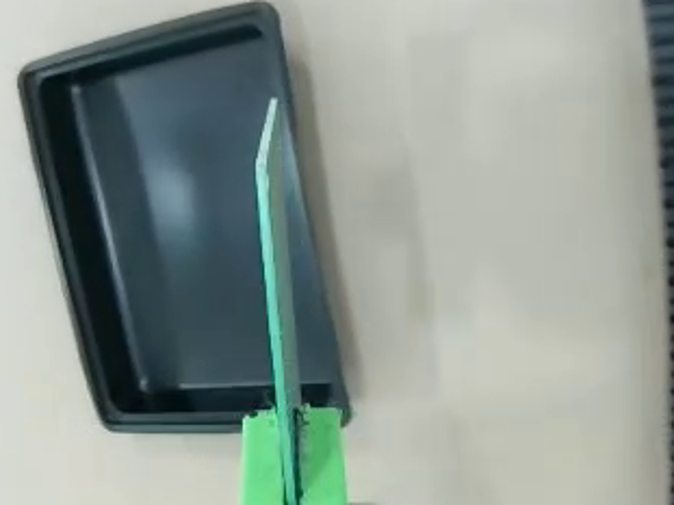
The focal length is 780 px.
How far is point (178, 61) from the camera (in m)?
0.356
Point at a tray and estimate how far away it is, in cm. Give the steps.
Location: (146, 120)
Endpoints: (144, 29), (223, 427)
Apparent span = sqrt((223 - 144)^2 + (427 - 29)^2) = 406 px
True span ≈ 18.8 cm
Distance = focal length * true span / apparent span = 780 * 18.8 / 406 = 36.1 cm
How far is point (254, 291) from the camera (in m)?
0.372
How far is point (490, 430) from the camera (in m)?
0.357
